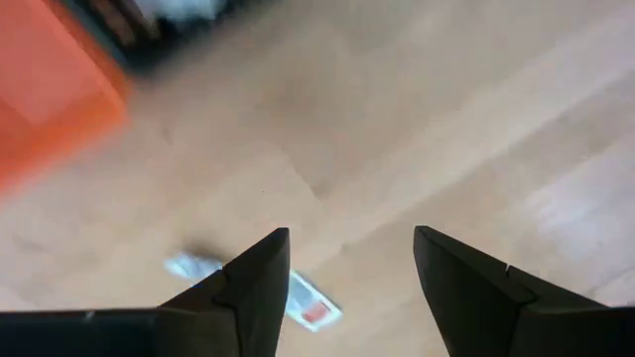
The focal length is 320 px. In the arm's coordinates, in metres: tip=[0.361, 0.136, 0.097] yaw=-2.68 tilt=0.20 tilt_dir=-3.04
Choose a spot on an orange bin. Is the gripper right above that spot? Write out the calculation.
Orange bin: at (63, 80)
Spot straight below the gripper: (307, 149)
Error right in the image ≈ -0.101 m
Error up in the image ≈ 0.049 m
Image right, in the arm's axes = (cos(yaw), sin(yaw)) = (cos(-2.68), sin(-2.68)) = (-0.895, -0.445)
Image up, in the arm's axes = (-sin(yaw), cos(yaw)) = (0.445, -0.895)
Move = error right · image right + error up · image up = -0.101 · (-0.895, -0.445) + 0.049 · (0.445, -0.895) = (0.112, 0.001) m
Target = tip + move = (0.361, 0.136) + (0.112, 0.001) = (0.473, 0.137) m
Length of the move = √(0.112² + 0.001²) = 0.112 m
Lined up (within 0.02 m)? 0.112 ≥ 0.02, so no
